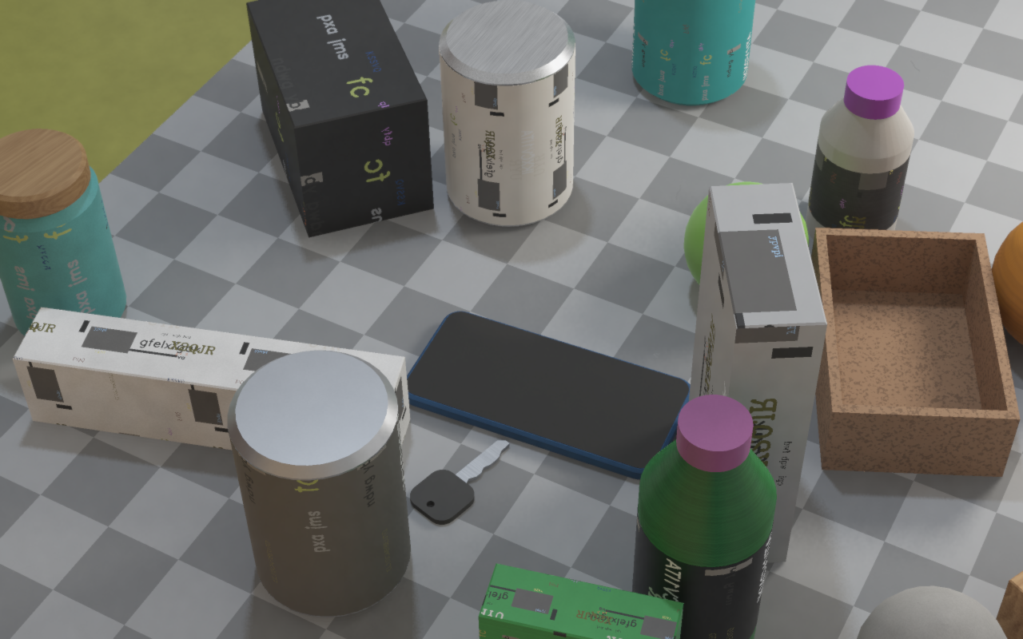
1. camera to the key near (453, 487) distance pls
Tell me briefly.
Estimated at 83.7 centimeters.
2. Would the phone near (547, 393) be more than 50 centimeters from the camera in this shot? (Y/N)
Y.
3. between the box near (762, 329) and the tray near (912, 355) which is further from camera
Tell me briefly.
The tray is deeper.
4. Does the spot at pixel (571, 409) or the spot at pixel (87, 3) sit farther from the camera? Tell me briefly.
The spot at pixel (87, 3) is deeper.
